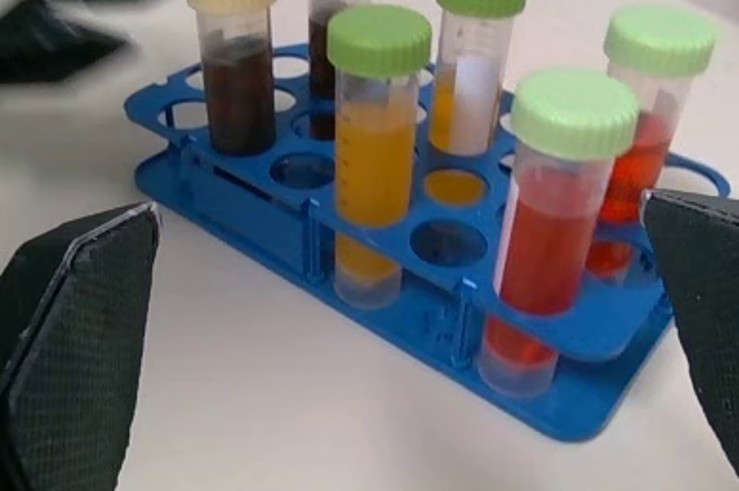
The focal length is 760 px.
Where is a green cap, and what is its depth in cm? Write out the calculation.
Position in the image: (576, 115)
Opposite edges: (513, 104), (635, 124)
Size in the image = sqrt((635 - 513)**2 + (124 - 104)**2) = 124 px
Physical size ~ 3.4 cm
Depth = focal length * physical size / size in the image = 760 * 3.4 / 124 = 20.8 cm
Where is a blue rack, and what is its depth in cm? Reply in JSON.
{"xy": [267, 204], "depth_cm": 31.2}
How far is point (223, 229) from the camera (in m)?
0.338
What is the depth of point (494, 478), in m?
0.243
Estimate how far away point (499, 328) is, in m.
0.259
